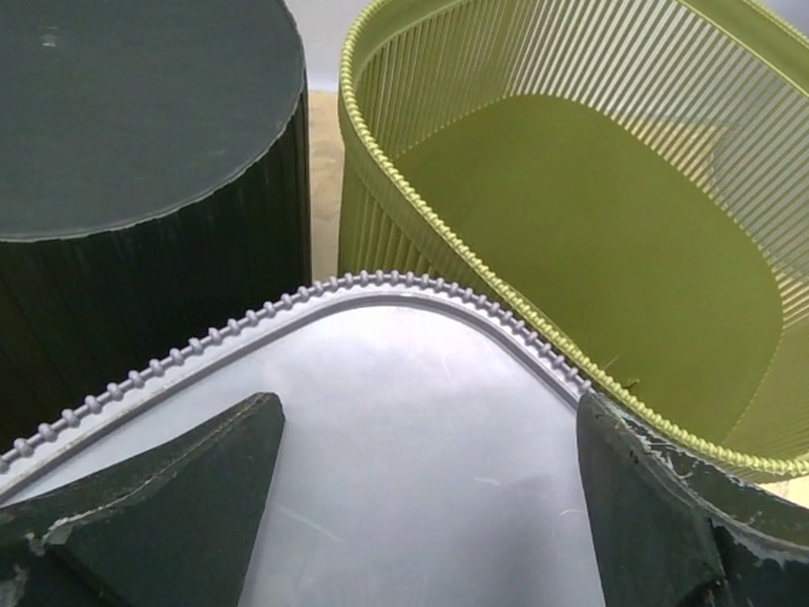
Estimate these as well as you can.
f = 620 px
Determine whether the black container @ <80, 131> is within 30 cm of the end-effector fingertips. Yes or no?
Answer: Yes
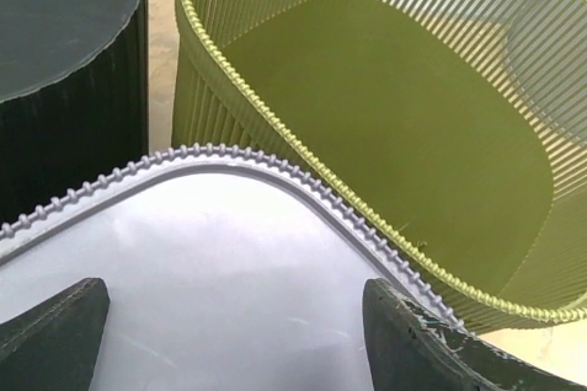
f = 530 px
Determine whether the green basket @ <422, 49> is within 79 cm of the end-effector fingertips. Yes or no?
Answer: Yes
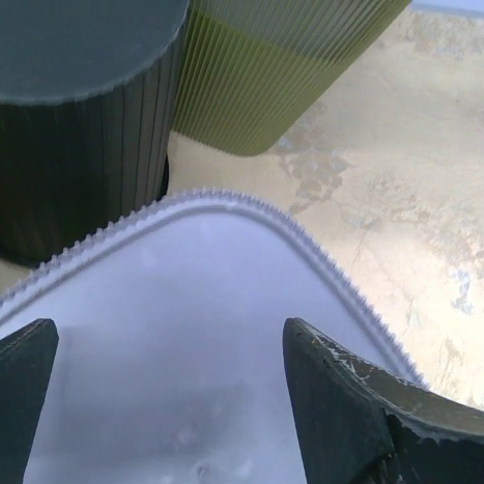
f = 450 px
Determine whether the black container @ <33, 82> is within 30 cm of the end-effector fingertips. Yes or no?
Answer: Yes
